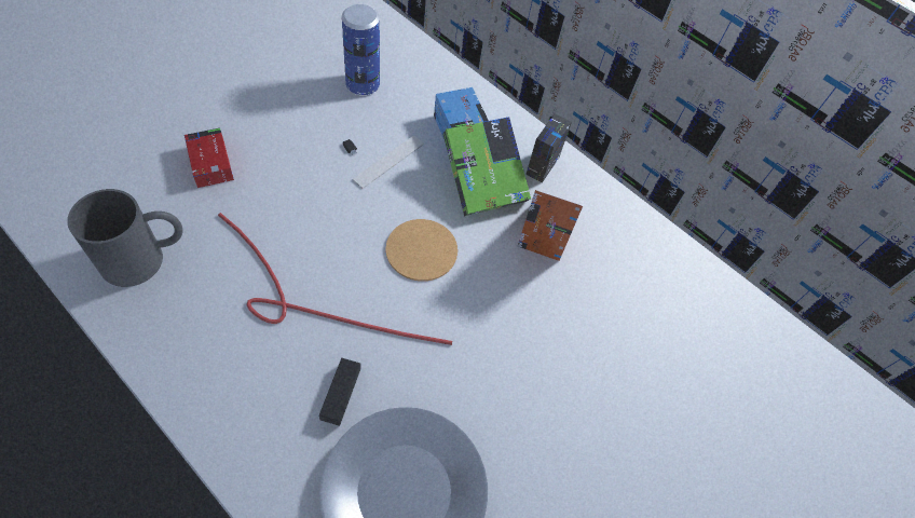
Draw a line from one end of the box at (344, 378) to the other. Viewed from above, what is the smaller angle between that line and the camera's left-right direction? 75 deg
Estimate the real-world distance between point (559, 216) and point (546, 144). 13.4 cm
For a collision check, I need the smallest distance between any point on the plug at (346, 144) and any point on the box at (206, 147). 16.2 cm
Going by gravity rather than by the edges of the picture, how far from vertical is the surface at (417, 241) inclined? 90 deg
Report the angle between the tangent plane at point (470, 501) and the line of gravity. 66 deg
